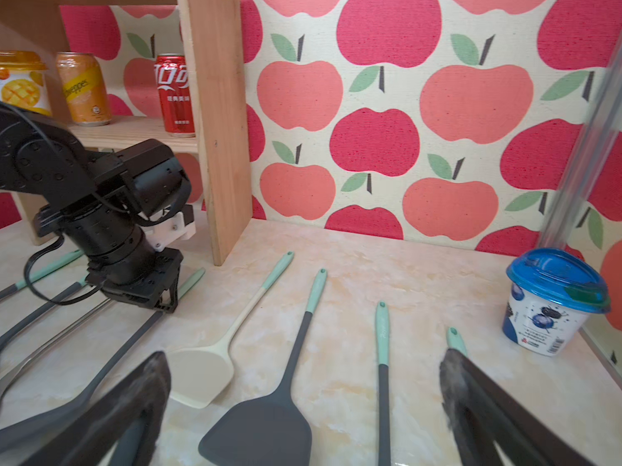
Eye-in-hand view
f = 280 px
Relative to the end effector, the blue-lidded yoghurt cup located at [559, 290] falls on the right.
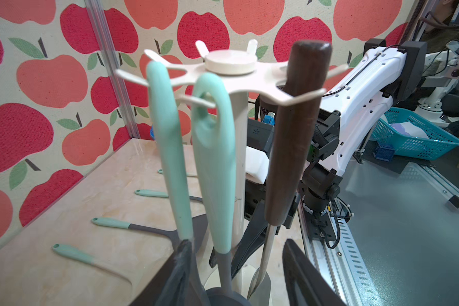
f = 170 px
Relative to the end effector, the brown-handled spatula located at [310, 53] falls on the right.
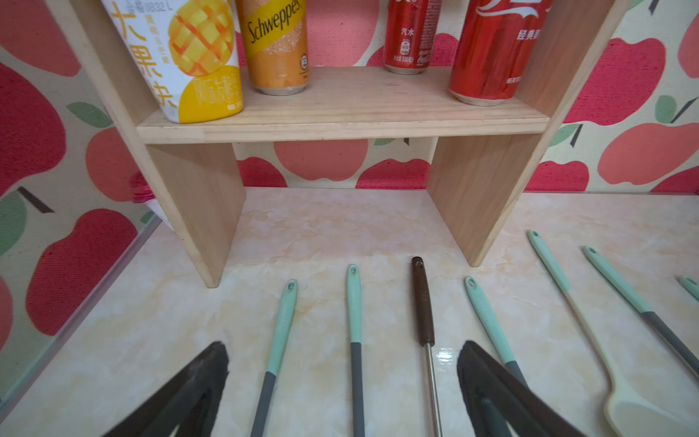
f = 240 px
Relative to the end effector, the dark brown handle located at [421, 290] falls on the right.
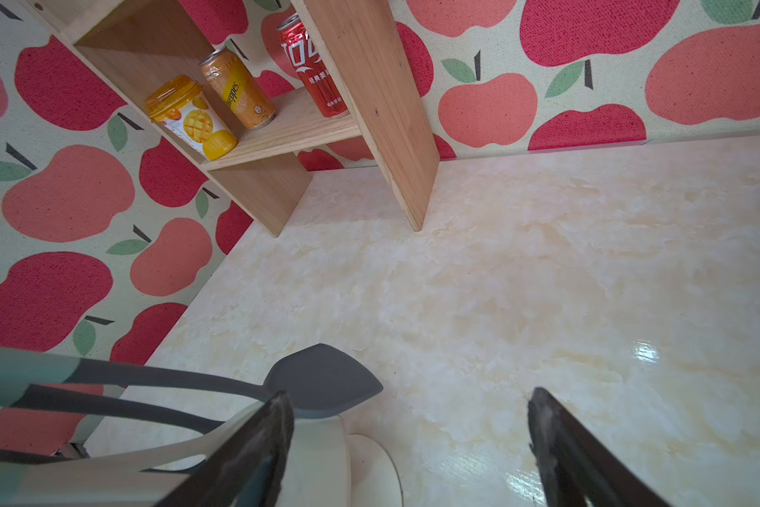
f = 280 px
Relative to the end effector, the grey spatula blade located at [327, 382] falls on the left.
